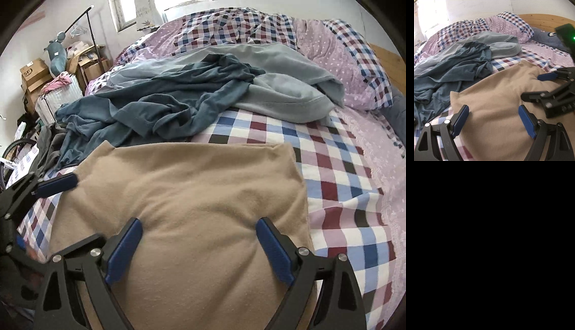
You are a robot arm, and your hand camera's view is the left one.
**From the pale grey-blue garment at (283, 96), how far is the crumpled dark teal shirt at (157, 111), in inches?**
7.9

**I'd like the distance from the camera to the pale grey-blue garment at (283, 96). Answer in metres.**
0.204

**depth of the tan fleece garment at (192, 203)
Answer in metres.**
0.118

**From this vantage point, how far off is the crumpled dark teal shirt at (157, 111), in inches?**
8.0

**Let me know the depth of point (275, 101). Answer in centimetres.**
21.9

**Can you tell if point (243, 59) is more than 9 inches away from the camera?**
yes

